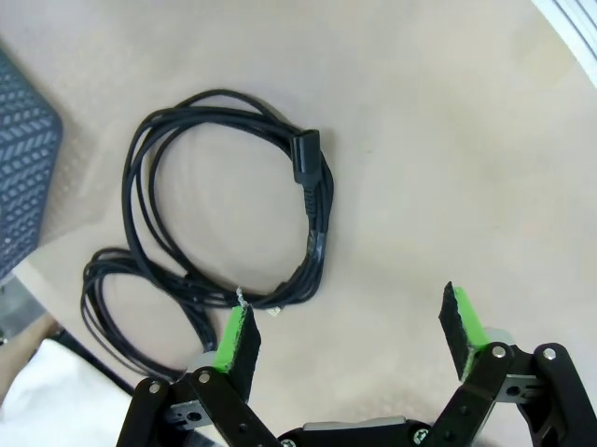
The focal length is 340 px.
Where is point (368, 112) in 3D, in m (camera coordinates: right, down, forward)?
(0.044, -0.074, 0.204)

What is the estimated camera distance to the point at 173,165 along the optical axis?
0.246m

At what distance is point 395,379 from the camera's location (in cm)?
29.4

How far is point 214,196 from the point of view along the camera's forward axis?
0.250 meters

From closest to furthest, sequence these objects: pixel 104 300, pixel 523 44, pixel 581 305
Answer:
pixel 523 44, pixel 581 305, pixel 104 300

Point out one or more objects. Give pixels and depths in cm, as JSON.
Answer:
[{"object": "person-side coil", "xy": [92, 289], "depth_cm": 32.3}, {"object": "robot-side coil", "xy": [315, 232], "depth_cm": 22.6}]

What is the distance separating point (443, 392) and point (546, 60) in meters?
0.306

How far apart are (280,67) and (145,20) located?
116 millimetres

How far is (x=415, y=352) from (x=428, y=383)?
0.158 ft

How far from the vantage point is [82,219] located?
29.1 cm

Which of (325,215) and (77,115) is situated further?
(77,115)

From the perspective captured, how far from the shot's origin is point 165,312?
31.6 cm

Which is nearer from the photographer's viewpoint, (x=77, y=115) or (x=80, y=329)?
(x=77, y=115)

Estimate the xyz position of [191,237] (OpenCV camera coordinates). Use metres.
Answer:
(-0.089, 0.008, 0.270)

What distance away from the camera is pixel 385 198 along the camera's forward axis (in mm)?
225

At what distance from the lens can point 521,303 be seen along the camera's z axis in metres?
0.235

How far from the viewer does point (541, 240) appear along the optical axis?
211 millimetres

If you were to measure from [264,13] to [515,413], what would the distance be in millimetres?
456
